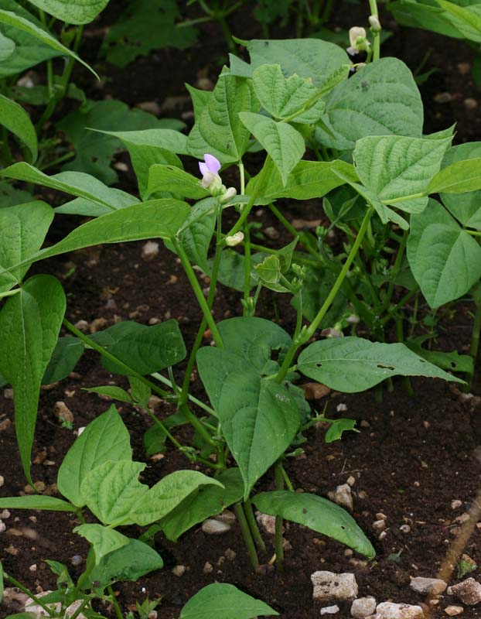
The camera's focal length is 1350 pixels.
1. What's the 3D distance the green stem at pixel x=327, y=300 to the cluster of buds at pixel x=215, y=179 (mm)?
Somewhere around 89 millimetres.
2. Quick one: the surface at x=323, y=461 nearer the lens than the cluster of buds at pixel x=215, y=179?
No.
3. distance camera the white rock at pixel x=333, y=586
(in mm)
Its depth is about 794 millimetres.
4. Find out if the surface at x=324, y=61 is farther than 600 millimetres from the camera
Yes.
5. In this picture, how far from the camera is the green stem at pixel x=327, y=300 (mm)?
708 millimetres.
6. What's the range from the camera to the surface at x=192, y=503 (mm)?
Estimated at 752 millimetres.
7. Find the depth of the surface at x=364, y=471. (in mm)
Maybe 880 millimetres.
